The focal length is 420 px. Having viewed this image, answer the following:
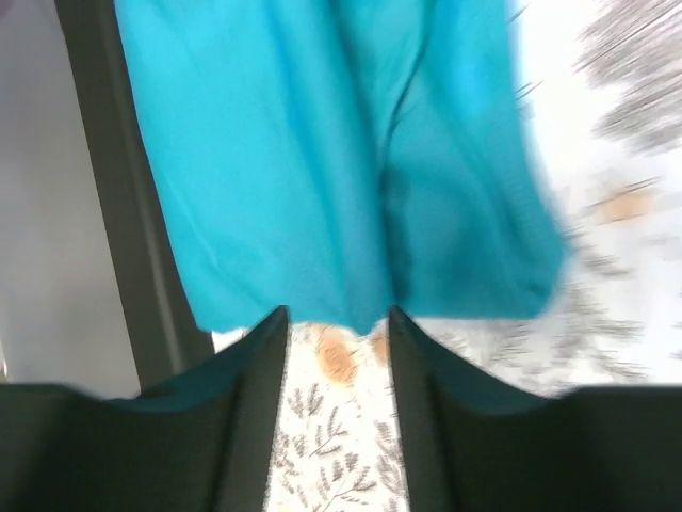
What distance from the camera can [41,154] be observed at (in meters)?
0.42

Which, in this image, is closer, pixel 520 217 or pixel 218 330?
pixel 520 217

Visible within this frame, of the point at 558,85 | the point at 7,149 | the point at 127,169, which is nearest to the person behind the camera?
the point at 558,85

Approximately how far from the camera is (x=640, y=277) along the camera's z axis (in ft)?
0.53

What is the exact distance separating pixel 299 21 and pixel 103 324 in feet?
1.17

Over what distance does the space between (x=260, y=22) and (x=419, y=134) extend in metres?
0.10

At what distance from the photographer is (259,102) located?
214mm

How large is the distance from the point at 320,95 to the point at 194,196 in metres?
0.10

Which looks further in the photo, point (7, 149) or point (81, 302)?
point (7, 149)

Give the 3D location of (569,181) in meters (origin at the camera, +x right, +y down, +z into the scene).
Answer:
(0.093, -0.032, 0.170)

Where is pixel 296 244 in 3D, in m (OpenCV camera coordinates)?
(-0.023, -0.008, 0.219)

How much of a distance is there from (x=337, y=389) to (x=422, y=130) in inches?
6.30

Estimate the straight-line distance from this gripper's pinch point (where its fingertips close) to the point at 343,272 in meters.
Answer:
0.06

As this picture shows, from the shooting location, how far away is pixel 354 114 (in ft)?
0.63

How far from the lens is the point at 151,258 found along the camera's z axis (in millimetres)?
346

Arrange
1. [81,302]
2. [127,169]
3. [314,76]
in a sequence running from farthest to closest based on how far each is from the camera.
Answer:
[81,302] > [127,169] > [314,76]

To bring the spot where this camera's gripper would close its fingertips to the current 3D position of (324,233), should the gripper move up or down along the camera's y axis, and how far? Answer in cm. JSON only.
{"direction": "up", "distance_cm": 3.3}

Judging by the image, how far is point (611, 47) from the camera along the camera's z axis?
155 mm

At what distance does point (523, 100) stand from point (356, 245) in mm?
94

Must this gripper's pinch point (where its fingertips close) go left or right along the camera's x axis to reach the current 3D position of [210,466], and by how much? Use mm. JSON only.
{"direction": "left", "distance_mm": 17}

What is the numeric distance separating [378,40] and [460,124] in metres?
0.06

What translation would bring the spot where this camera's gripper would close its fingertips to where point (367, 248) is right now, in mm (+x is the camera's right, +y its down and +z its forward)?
(13, -25, 47)

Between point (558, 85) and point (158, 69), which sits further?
point (158, 69)

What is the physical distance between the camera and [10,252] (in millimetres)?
519

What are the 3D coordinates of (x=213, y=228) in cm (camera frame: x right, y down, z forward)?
(-7.3, -1.8, 23.9)

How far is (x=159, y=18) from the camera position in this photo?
0.23m

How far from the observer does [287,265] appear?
0.736ft
